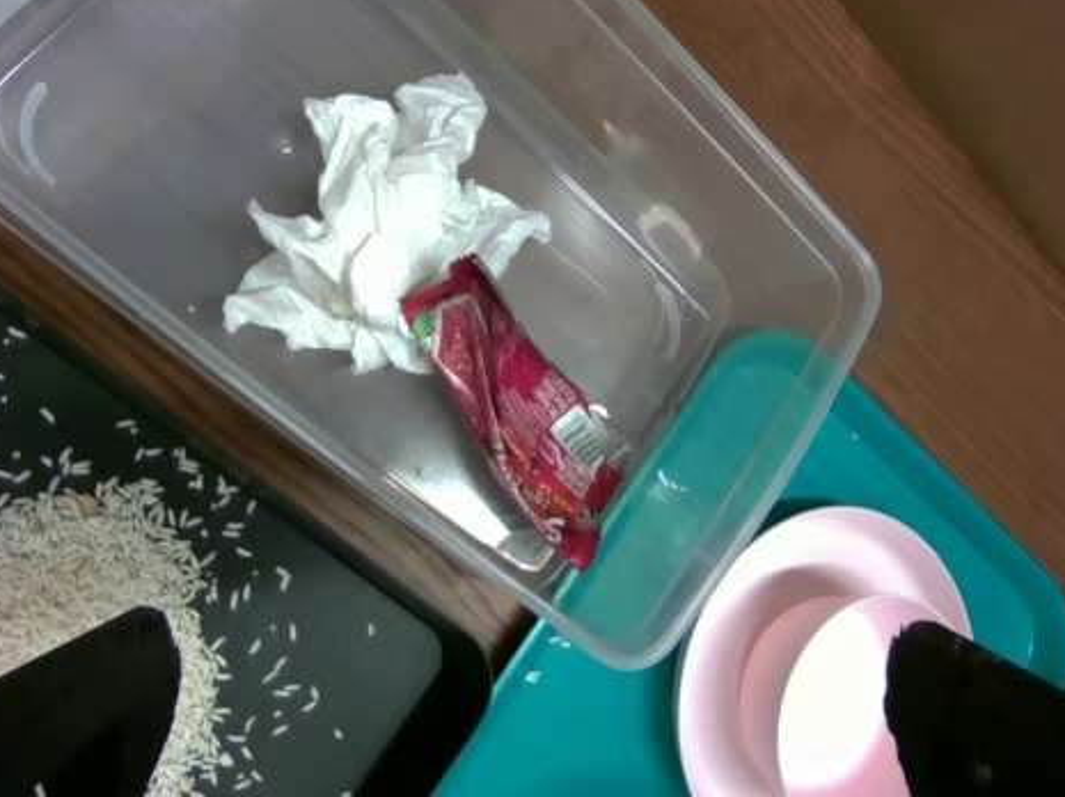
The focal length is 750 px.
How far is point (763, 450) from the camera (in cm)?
28.2
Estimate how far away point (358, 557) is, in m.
0.313
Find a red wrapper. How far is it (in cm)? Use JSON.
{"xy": [516, 404], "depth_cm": 30.6}
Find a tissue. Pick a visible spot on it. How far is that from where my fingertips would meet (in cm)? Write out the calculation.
Where the fingertips would meet: pixel (529, 650), depth ≈ 9.5 cm
Tissue: pixel (374, 234), depth ≈ 27.2 cm
Ahead = object depth − fingertip depth = 27.2 − 9.5 = 17.7 cm
Right of the fingertips ≈ -5.8 cm
Down from the fingertips ≈ -9.0 cm
Distance = √(ahead² + right² + down²) = √(17.7² + (-5.8)² + (-9.0)²) = 20.7 cm
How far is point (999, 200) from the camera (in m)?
0.468
